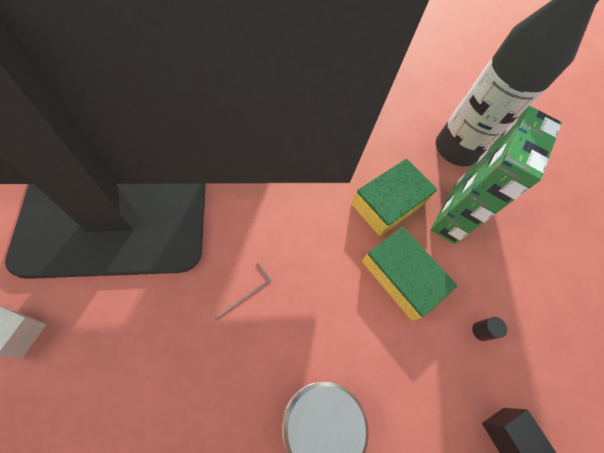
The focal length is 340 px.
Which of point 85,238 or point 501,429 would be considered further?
point 85,238

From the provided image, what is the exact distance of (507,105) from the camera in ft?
1.392

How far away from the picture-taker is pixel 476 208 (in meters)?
0.400

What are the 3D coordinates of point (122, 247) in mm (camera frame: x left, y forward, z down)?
(218, 411, 25)

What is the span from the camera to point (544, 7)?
1.181 ft

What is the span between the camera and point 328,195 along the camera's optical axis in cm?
48.7

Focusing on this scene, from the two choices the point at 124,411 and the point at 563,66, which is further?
the point at 563,66

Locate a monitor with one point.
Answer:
(178, 115)

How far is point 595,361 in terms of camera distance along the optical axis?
42.5cm

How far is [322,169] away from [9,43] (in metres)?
0.270

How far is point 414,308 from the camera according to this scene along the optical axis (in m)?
0.397

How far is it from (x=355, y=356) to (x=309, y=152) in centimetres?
24.0

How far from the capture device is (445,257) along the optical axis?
1.527ft

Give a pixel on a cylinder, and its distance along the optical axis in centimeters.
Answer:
(489, 329), 39.5 centimeters

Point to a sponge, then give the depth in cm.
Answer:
(392, 196), 45.2 cm

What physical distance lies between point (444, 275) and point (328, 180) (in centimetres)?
18.5

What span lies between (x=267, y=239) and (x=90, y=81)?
25.7 cm

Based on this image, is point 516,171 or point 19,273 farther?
point 19,273

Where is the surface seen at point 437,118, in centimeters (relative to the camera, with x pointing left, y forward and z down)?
(-23.1, 57.8, -18.5)

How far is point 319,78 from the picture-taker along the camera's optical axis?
0.265 meters

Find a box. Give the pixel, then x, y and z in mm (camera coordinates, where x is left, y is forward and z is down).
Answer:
(499, 175), at (-204, 350, -53)
